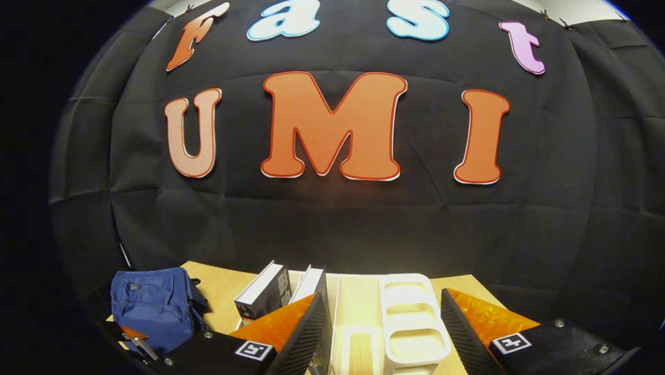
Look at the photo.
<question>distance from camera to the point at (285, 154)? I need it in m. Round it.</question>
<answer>0.57 m.</answer>
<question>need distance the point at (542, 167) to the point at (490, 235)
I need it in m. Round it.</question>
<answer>0.32 m.</answer>
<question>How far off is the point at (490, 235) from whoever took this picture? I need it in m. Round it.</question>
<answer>0.57 m.</answer>
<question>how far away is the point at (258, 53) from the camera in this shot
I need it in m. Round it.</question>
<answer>0.52 m.</answer>
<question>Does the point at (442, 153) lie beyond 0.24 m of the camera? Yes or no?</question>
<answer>Yes.</answer>
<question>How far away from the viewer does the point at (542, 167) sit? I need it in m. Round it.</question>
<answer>0.48 m.</answer>
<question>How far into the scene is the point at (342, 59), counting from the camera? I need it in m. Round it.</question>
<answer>0.49 m.</answer>
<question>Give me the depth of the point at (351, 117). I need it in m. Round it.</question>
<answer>0.52 m.</answer>
